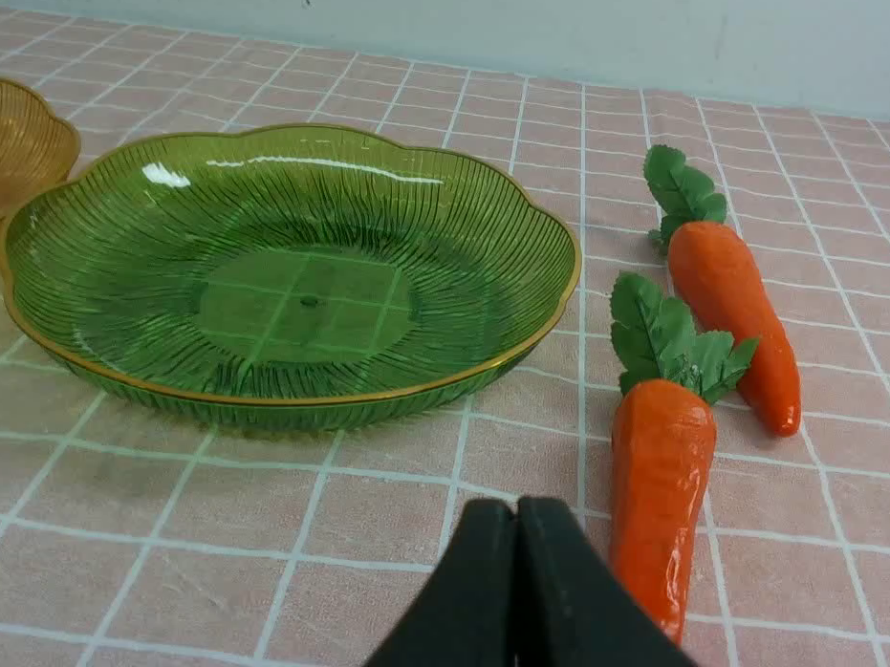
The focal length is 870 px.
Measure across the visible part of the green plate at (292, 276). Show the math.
Actual size ≈ 24.1 cm
Opposite edges: (5, 297), (579, 259)
Size in the image = √((579 − 5)² + (297 − 259)²) = 575 px
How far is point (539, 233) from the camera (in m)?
0.447
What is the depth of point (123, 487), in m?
0.305
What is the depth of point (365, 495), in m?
0.320
